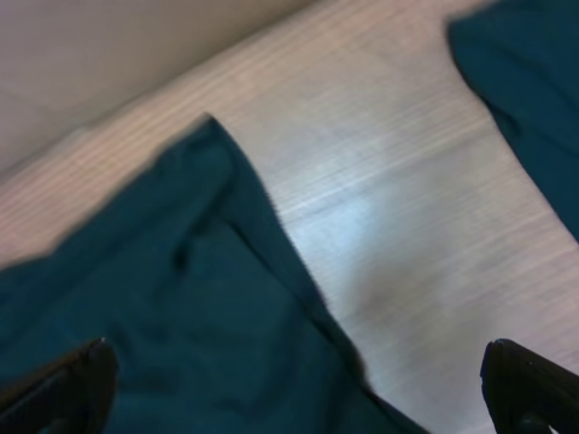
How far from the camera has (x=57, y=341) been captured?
0.353m

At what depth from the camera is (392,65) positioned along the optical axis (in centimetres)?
33.0

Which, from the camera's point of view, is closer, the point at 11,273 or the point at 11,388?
the point at 11,388

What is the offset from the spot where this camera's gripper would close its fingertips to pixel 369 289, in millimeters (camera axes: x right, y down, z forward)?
(63, 25, 221)

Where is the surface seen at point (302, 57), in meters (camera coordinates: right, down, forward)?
(0.011, -0.142, 0.345)

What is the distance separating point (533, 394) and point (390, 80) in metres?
0.298

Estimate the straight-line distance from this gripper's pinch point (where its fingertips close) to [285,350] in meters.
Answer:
0.237

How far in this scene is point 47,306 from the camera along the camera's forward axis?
354 millimetres

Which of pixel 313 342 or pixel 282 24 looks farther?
pixel 282 24

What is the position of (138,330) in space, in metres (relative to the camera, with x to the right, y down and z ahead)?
(-0.131, 0.099, 0.341)

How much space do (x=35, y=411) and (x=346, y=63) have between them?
13.01 inches

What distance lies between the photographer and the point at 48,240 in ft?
1.228

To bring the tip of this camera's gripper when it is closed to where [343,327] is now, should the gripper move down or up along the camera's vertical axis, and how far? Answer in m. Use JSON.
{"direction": "down", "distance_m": 0.055}

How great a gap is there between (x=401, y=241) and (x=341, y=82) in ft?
0.476

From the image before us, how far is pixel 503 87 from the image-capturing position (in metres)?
0.298

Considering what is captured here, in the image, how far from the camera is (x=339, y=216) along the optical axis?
326 mm

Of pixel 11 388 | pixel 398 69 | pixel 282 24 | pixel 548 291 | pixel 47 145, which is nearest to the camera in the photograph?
pixel 11 388

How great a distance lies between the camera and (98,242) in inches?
13.73

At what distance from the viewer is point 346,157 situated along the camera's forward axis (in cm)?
32.9

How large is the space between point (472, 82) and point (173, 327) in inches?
12.56

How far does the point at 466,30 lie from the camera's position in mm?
300

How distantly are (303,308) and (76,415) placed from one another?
0.248m

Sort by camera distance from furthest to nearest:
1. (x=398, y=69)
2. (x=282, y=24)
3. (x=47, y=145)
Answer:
(x=47, y=145), (x=282, y=24), (x=398, y=69)

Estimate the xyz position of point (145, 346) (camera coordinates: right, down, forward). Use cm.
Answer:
(-12.4, 11.2, 34.0)

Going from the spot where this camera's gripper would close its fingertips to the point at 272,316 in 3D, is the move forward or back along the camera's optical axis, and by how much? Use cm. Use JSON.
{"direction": "forward", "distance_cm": 22.9}

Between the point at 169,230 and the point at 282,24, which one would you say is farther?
the point at 282,24

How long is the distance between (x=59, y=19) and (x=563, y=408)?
334mm
